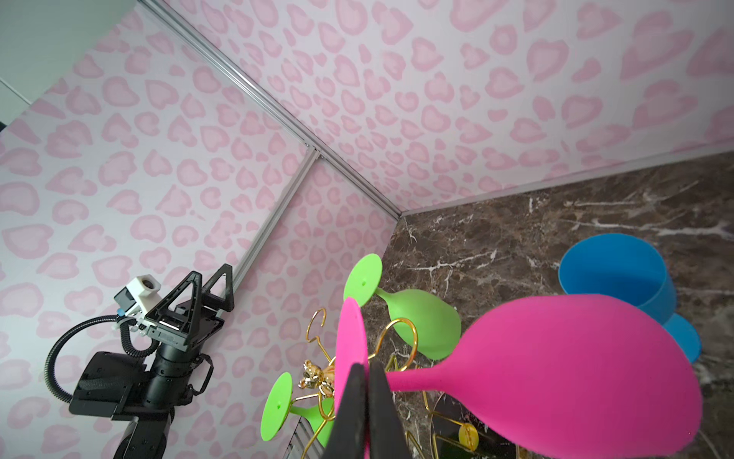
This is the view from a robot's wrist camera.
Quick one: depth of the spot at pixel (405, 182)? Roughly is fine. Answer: Roughly 86 centimetres from the viewpoint.
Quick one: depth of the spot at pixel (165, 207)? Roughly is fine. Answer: Roughly 68 centimetres from the viewpoint.
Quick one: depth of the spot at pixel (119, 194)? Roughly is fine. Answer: Roughly 63 centimetres from the viewpoint.
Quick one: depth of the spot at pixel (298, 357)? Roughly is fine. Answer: Roughly 83 centimetres from the viewpoint.
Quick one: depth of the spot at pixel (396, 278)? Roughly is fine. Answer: Roughly 81 centimetres from the viewpoint.
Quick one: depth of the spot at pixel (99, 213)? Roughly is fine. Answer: Roughly 61 centimetres from the viewpoint.
